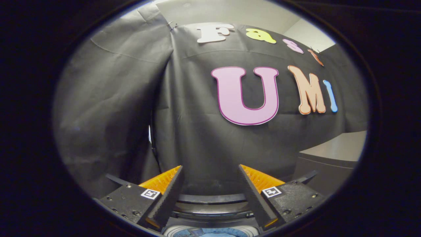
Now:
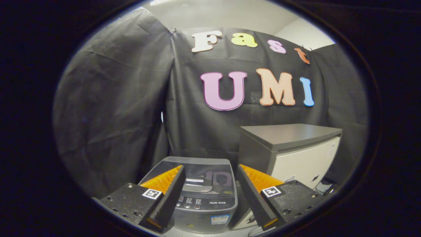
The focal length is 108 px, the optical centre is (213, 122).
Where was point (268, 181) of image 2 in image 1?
on the gripper
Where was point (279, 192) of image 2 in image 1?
on the gripper
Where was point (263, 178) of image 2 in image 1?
on the gripper
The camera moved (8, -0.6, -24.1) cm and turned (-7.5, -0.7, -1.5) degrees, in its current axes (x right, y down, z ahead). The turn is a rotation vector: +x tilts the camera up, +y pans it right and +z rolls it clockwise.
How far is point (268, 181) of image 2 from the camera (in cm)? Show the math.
Match in image 1: it moves with the camera, so can't triangulate
Depth by eye ≈ 8.6 cm
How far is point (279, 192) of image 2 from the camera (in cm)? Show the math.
Match in image 1: it moves with the camera, so can't triangulate
Depth by eye ≈ 5.7 cm
